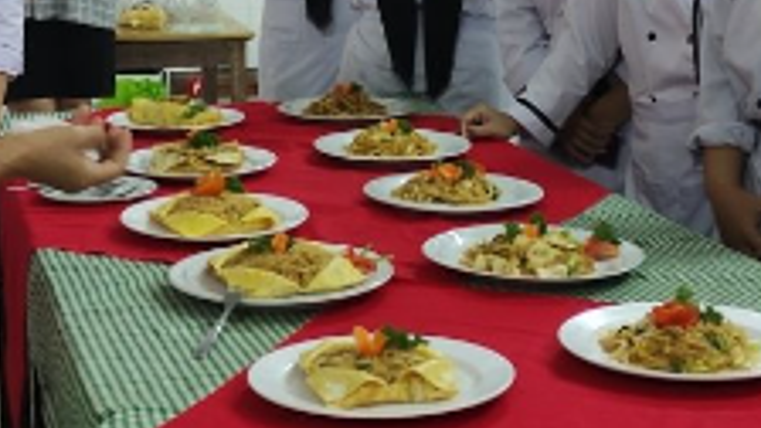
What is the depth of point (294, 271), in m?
1.97
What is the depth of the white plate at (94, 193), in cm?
252.8
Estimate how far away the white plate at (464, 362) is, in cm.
160.4
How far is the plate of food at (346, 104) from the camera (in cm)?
327.3
